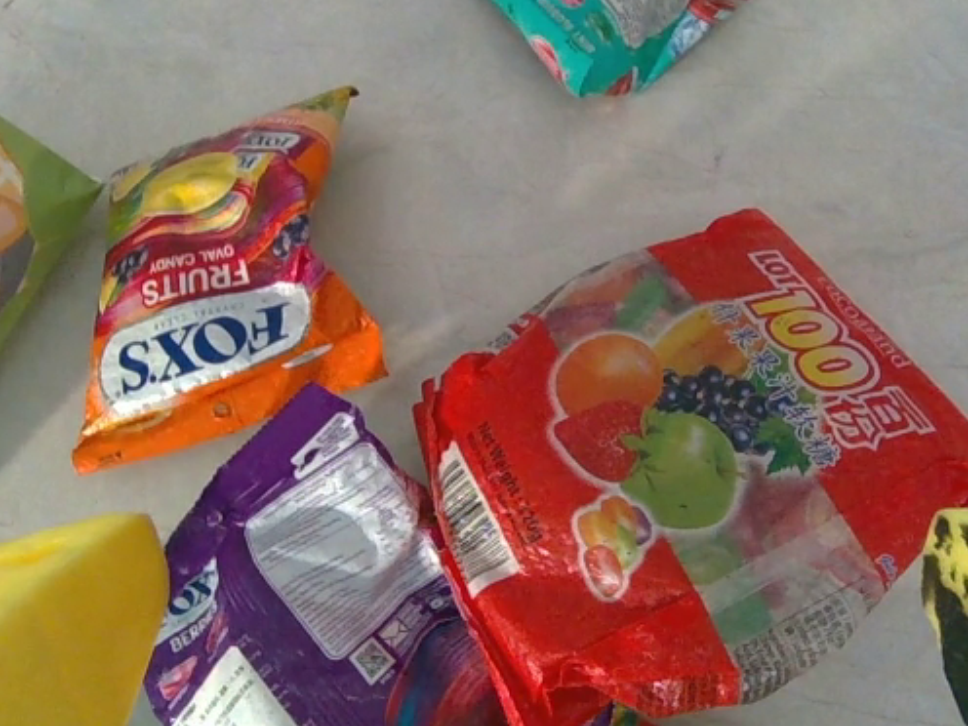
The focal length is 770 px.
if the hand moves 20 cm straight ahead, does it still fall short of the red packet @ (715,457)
no
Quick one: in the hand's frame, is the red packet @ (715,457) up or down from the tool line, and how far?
For the arm to point straight at the red packet @ (715,457), its up/down shift in the gripper's own frame is 8.2 cm down.
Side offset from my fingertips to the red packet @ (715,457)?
5.4 cm right to line up with the red packet @ (715,457).
